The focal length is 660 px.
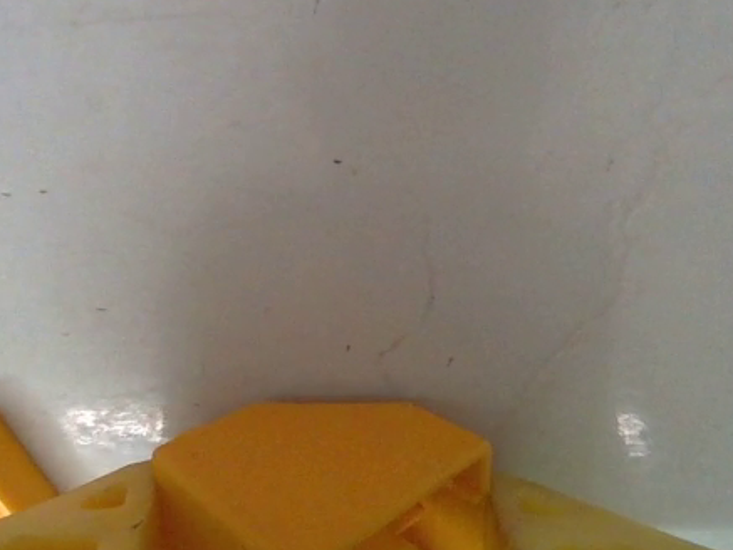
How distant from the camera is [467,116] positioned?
0.258 ft

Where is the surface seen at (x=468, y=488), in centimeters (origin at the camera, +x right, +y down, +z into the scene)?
(1.3, 2.7, 8.6)

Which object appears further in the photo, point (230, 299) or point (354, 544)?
point (230, 299)

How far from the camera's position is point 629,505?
0.313 feet

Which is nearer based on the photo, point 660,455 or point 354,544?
point 354,544

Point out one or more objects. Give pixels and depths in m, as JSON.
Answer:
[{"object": "yellow brick", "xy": [322, 513], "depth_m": 0.071}]

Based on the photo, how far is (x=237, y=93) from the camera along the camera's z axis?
79 mm

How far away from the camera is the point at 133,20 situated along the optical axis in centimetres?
7.7

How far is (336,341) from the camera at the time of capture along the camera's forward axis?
9.0 centimetres

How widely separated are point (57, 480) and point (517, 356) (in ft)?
0.244

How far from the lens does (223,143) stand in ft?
0.268

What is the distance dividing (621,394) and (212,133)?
63 mm

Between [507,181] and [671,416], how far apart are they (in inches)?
1.54

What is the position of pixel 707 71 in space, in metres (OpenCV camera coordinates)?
(0.038, -0.023, 0.075)

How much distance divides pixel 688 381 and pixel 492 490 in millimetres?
29

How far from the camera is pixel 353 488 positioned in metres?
0.075

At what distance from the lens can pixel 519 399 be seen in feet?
0.299
